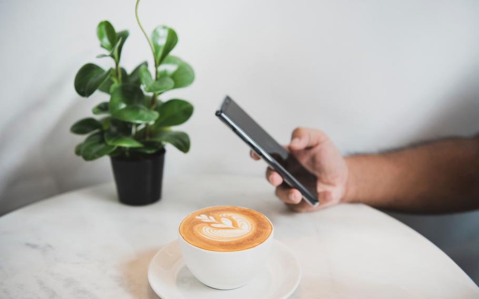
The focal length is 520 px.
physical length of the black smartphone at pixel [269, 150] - 18 cm
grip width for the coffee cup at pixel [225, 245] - 9 cm
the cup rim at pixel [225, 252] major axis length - 10 cm
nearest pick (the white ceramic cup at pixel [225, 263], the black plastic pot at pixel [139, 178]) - the white ceramic cup
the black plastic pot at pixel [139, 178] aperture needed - 8 cm
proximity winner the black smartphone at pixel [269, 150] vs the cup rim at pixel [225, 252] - the cup rim
